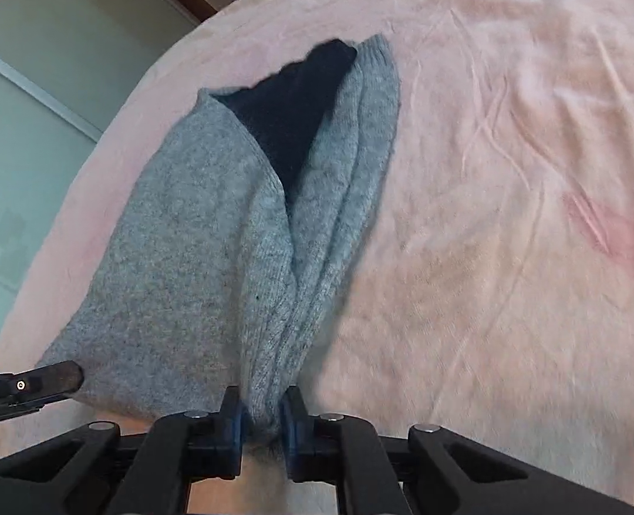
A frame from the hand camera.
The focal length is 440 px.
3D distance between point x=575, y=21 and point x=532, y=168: 0.11 meters
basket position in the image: not visible
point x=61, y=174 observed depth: 0.91 meters
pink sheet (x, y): x=559, y=195
